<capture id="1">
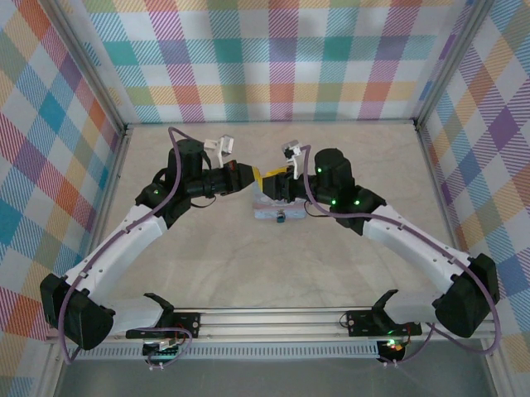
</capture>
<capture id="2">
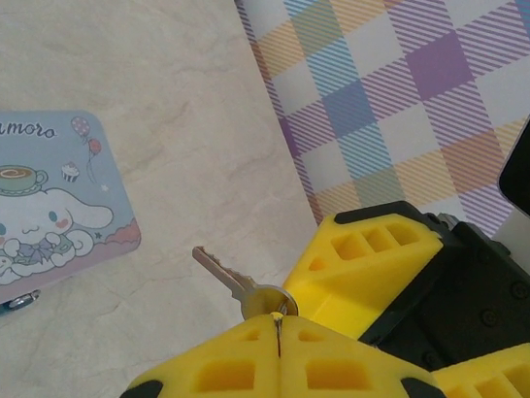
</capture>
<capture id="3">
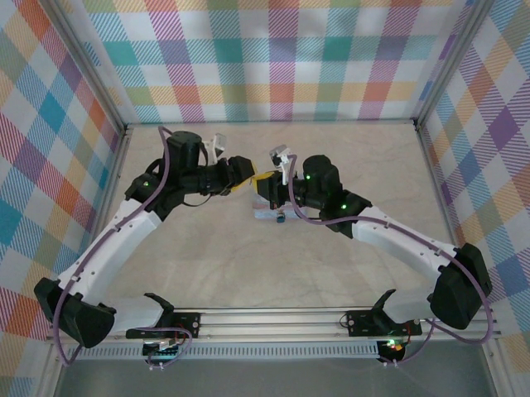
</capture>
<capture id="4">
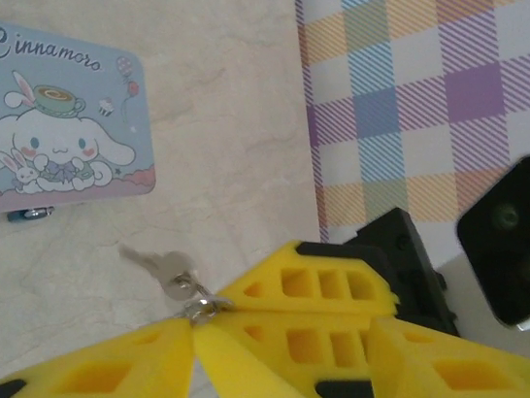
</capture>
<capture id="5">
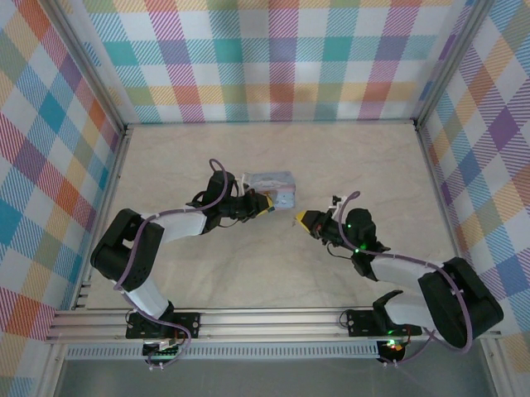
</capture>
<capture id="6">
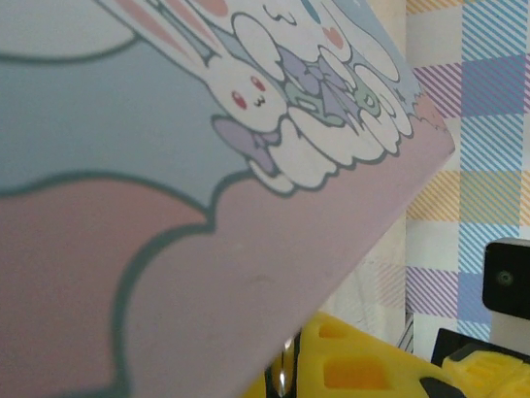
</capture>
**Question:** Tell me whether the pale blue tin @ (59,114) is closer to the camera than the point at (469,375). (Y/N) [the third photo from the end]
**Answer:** N

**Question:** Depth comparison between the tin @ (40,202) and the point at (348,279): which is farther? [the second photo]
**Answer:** the tin @ (40,202)

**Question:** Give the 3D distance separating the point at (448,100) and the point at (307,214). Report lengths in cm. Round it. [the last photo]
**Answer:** around 65 centimetres

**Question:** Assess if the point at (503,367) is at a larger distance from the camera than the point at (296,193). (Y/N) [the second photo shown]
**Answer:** N

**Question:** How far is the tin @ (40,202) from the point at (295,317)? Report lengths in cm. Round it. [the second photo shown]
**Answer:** around 26 centimetres

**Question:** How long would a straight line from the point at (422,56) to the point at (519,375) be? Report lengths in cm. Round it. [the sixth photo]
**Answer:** around 58 centimetres

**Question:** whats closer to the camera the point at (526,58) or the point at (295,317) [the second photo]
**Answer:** the point at (295,317)

